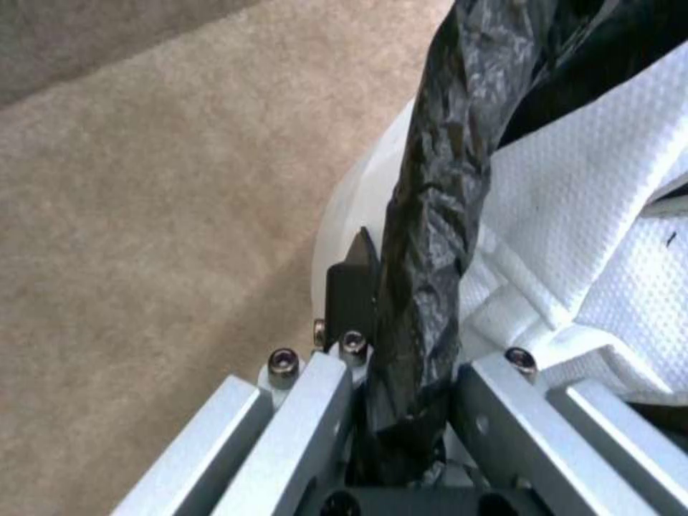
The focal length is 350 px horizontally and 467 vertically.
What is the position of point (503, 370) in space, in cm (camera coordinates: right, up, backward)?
(3.9, -2.1, -8.4)

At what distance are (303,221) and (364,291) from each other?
1.167 ft

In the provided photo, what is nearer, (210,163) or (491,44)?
(491,44)

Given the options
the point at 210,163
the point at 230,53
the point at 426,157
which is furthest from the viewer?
the point at 230,53

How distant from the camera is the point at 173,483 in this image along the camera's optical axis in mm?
63

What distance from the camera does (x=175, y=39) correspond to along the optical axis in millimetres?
450

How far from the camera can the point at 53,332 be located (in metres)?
0.328

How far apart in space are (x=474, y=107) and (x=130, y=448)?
37.9cm

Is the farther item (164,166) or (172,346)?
(164,166)

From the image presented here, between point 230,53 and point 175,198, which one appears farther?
point 230,53

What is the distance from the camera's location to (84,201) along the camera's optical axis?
0.364 meters

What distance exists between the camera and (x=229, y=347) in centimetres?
38.8

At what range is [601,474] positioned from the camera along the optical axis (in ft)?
0.203

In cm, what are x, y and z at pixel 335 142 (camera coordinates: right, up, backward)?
(-1.2, 12.7, -51.5)

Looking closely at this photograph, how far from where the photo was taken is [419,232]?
0.265 feet

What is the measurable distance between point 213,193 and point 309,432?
0.390 m

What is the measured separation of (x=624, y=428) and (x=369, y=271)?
73 mm

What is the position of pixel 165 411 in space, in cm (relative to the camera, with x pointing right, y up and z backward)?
(-17.8, -11.6, -35.0)

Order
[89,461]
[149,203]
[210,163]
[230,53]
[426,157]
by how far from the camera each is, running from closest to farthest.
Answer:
[426,157]
[89,461]
[149,203]
[210,163]
[230,53]

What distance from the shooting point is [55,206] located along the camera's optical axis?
1.156ft

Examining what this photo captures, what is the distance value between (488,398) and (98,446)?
1.218 feet

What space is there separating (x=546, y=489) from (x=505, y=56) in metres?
0.072

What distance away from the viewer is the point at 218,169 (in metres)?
0.432
